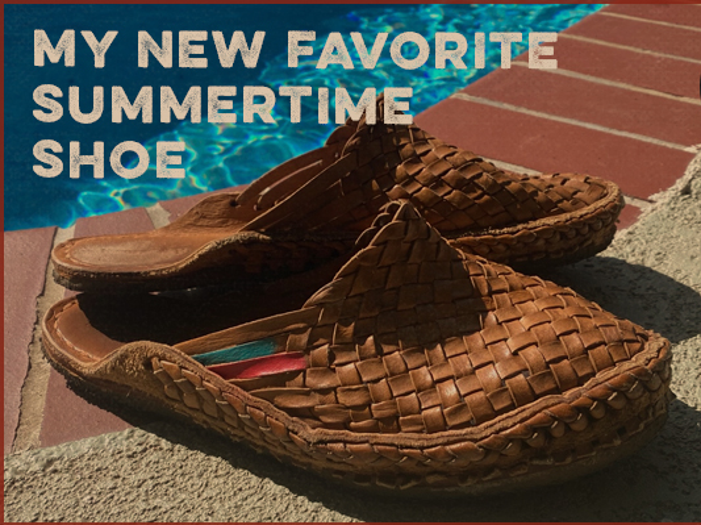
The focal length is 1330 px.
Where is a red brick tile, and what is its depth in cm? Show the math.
Position in the image: (555, 146)
Opposite edges: (418, 115), (681, 175)
Apparent size = √((681 − 418)² + (175 − 115)²) = 270 px
Actual size ≈ 18.5 cm
Depth = focal length × actual size / apparent size = 1330 × 18.5 / 270 = 91.1 cm
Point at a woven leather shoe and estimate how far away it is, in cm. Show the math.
Position in the image: (401, 370)
Opposite edges: (49, 354), (664, 380)
Apparent size = √((664 − 49)² + (380 − 354)²) = 616 px
Actual size ≈ 27.4 cm
Depth = focal length × actual size / apparent size = 1330 × 27.4 / 616 = 59.2 cm
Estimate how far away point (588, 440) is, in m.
0.58
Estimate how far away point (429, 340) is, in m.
0.60
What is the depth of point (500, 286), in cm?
61.4
